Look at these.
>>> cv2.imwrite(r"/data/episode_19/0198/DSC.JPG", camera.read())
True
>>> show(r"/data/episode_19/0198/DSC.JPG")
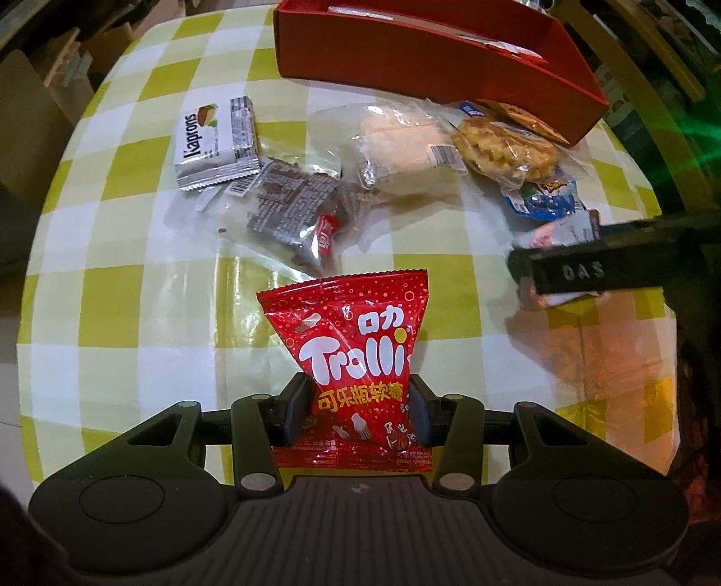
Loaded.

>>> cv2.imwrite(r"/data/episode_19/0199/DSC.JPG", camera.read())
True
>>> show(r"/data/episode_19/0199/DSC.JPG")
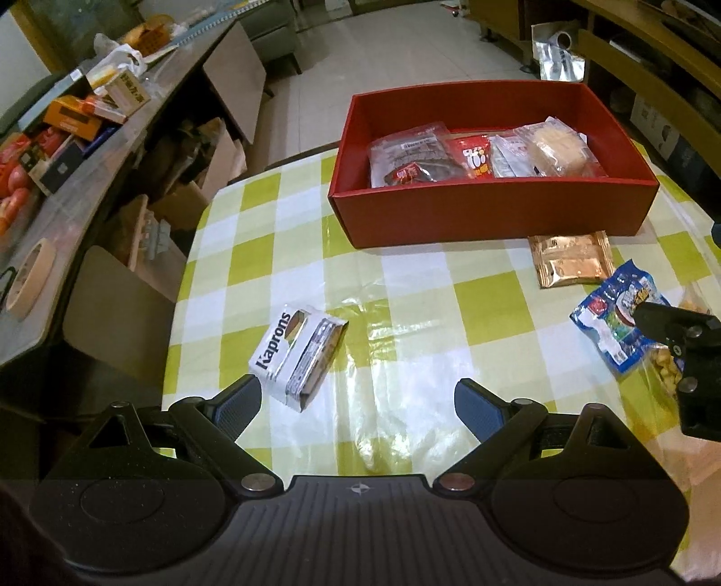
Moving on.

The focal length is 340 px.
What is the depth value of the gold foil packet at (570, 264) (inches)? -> 9.2 inches
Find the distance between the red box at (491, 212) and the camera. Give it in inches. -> 9.6 inches
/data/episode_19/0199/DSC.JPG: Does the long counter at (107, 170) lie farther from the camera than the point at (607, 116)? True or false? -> True
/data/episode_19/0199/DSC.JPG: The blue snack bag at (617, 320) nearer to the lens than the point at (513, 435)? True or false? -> False
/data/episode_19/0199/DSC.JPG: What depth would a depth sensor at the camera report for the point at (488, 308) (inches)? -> 9.8 inches
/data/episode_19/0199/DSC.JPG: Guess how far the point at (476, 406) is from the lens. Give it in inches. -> 4.5 inches
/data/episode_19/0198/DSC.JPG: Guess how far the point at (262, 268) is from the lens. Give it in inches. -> 7.6 inches
